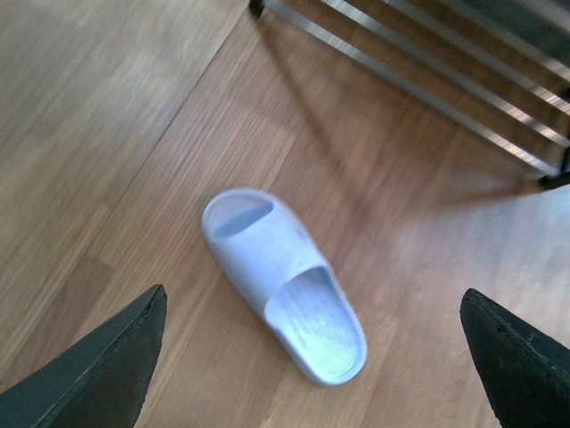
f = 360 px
Do you need to move left to be aligned with the slipper at pixel (262, 245)? (yes/no)

Yes.

how much further does the gripper need to advance to be level with the slipper at pixel (262, 245)
[centimetres]

Approximately 21.4 cm.

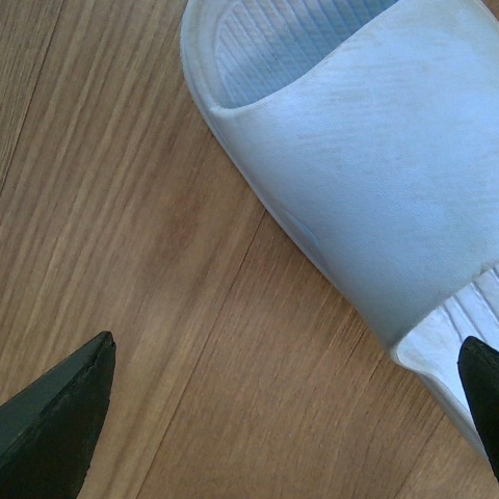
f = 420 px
Do you need to move left to be aligned with the slipper at pixel (393, 129)? (yes/no)

No.

how much further does the gripper need to advance to be level with the slipper at pixel (393, 129)
[centimetres]

Approximately 3.1 cm.

